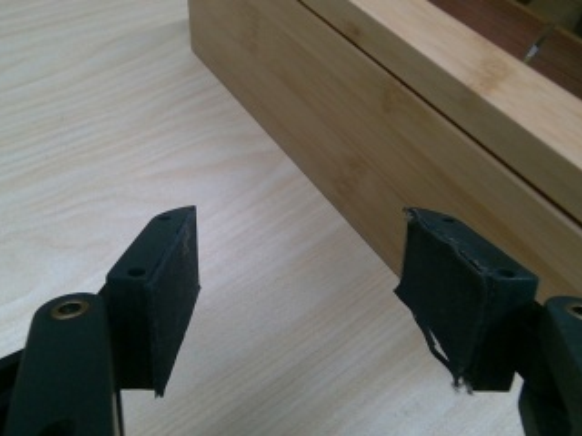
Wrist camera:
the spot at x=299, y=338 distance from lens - 0.151 m.
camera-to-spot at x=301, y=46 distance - 0.157 m.
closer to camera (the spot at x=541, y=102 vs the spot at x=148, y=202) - The spot at x=541, y=102.
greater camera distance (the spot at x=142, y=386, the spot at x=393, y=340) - The spot at x=393, y=340.
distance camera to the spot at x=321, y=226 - 0.181 m.
